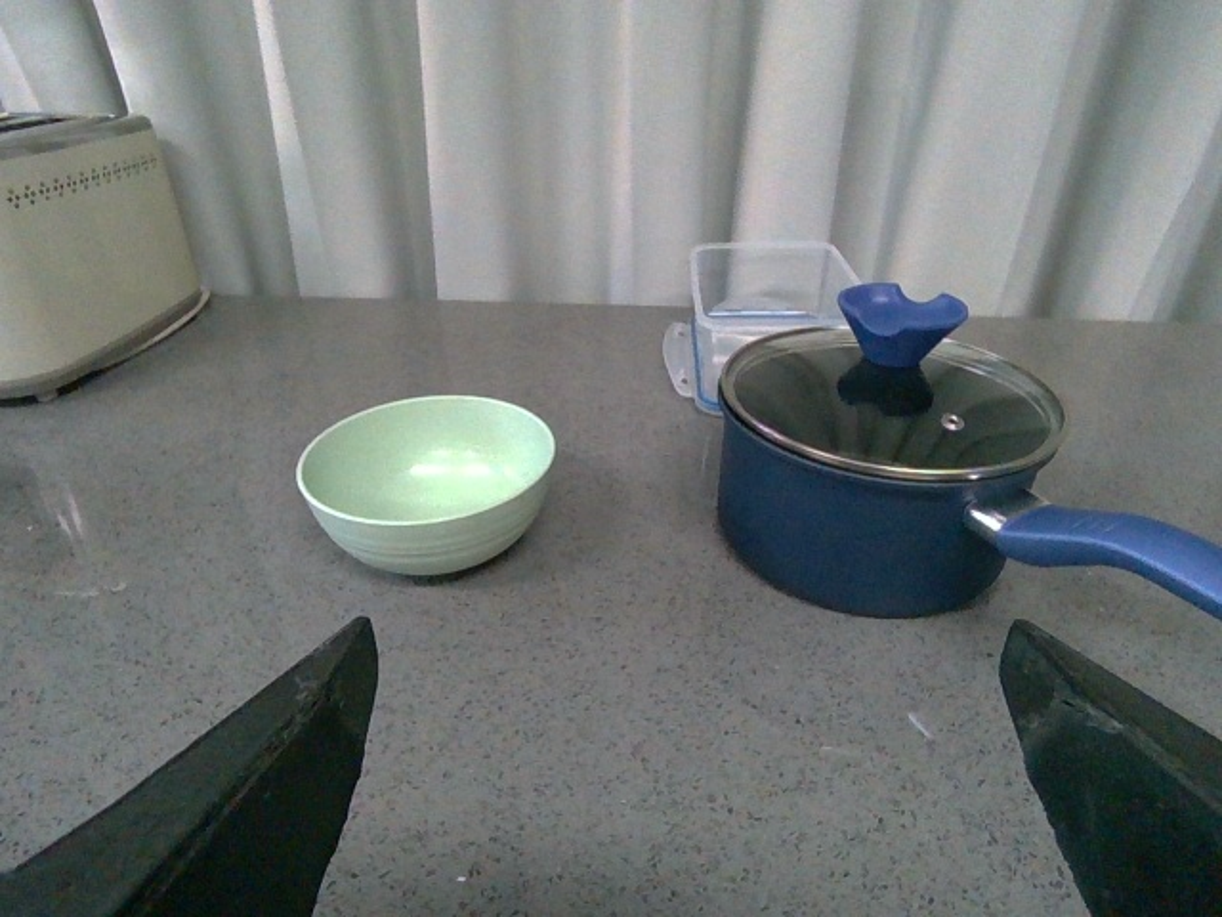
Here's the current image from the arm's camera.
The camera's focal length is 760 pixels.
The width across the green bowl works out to 12.3 cm.
